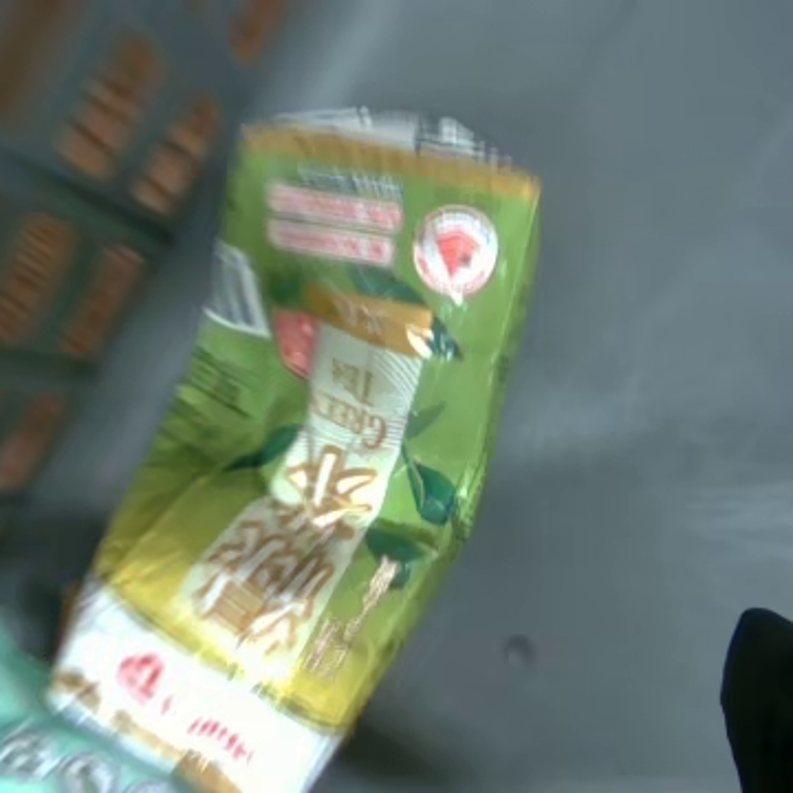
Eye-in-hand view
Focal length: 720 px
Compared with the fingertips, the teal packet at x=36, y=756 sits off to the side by seven centimetres left.
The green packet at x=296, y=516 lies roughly four centimetres from the fingertips.
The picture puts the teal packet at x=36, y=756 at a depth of sixteen centimetres.
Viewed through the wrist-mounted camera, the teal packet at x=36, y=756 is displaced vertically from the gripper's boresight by seven centimetres down.
